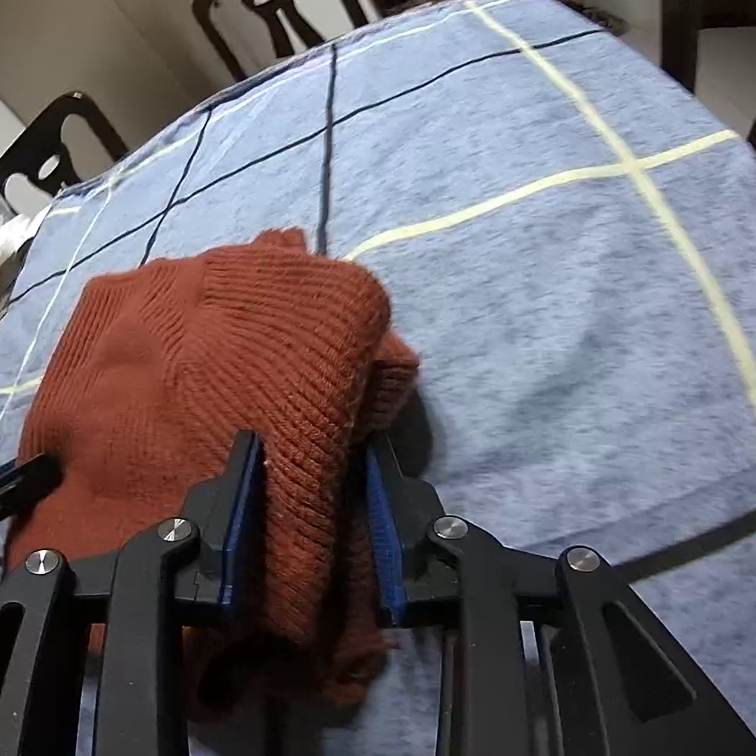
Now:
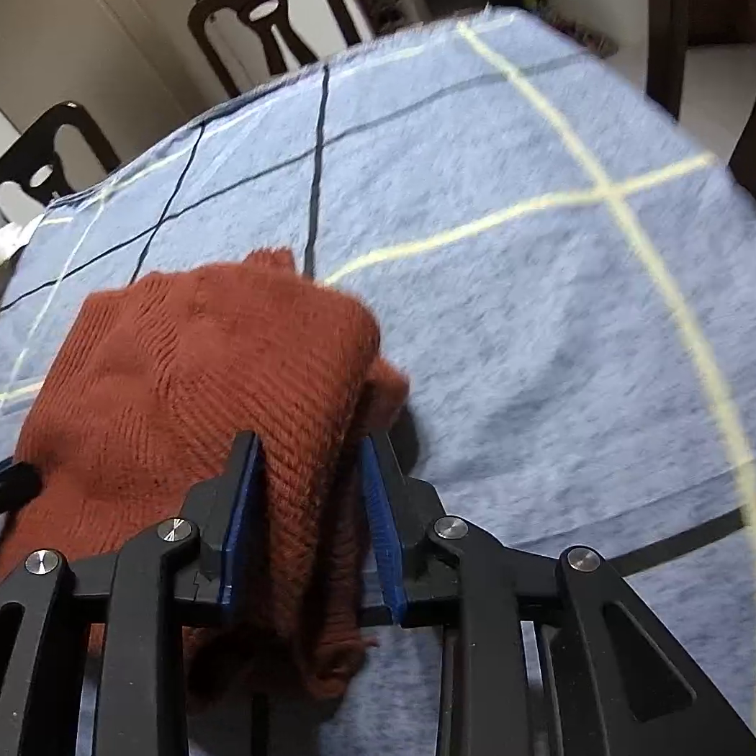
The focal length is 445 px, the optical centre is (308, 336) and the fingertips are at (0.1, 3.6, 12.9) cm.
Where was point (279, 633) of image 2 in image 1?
[292, 636]
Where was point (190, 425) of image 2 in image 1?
[202, 419]
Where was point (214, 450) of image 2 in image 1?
[227, 445]
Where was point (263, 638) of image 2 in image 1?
[280, 643]
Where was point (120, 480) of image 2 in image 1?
[127, 477]
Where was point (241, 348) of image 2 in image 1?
[249, 335]
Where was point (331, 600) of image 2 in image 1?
[350, 601]
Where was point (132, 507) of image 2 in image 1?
[140, 505]
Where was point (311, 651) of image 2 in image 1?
[330, 656]
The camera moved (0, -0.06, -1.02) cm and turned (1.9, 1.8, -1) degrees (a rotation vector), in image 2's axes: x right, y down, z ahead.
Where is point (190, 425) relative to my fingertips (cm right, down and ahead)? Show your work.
Match in image 1: (202, 419)
Lens distortion: too large to triangulate
Depth by eye ~ 14.4 cm
Right of the camera ~ -4.0 cm
Down from the camera ~ 3.0 cm
Offset = (right, down, depth) - fingertips = (-4.0, 3.0, 14.4) - (0.1, 3.6, 12.9) = (-4.1, -0.6, 1.5) cm
If I closed now, would that point be between the fingertips? no
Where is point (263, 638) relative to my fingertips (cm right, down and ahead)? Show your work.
Match in image 1: (280, 643)
Lens distortion: large, but it has little effect on this depth
Without the rotation = (280, 643) rotated by (-1.9, -1.8, 1) degrees = (259, 665)
Shift in y = 665 - 638 = 27 px
Pixels from centre = 665 - 336 = 329 px
Depth = (focal length * move down - pixels from centre * move ahead) / shift = (445 * (-0.06) - 329 * (-1.02)) / 27 = (-26.7 - (-335.58)) / 27 = 308.88 / 27 = 11.4 cm
Right of the camera ~ -1.4 cm
Down from the camera ~ 9.3 cm
Offset = (right, down, depth) - fingertips = (-1.4, 9.3, 11.4) - (0.1, 3.6, 12.9) = (-1.5, 5.7, -1.5) cm
If I closed now, would that point be between the fingertips? no
